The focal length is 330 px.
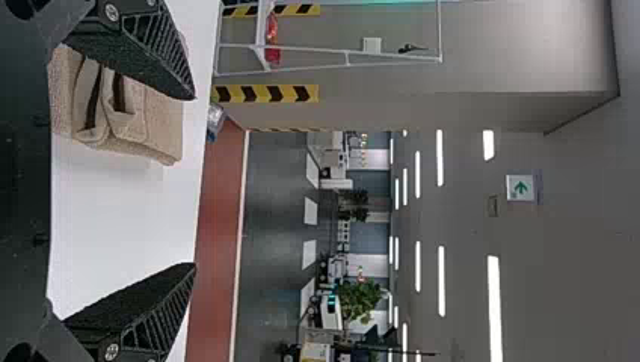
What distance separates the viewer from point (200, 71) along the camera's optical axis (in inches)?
22.86

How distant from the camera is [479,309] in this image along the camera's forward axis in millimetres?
4278

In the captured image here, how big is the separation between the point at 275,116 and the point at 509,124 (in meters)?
1.904

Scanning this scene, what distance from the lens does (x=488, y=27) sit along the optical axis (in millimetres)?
2185

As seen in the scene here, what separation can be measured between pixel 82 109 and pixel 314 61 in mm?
2115

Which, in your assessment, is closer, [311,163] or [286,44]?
[286,44]

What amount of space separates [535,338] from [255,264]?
2.824 metres

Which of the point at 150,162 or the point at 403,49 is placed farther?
the point at 403,49

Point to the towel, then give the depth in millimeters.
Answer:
[162, 124], 407 millimeters

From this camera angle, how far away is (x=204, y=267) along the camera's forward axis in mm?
2554

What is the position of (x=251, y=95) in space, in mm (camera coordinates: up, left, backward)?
(597, 524, -2330)

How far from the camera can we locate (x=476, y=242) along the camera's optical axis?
175.13 inches

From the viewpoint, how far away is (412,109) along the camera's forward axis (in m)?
2.429

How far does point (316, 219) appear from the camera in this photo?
841.2 centimetres

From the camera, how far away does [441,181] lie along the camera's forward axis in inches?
251.58

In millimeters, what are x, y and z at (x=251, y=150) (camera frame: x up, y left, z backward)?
(318, 792, -3533)

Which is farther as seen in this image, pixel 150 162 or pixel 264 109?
pixel 264 109

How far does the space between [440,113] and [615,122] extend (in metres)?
1.063
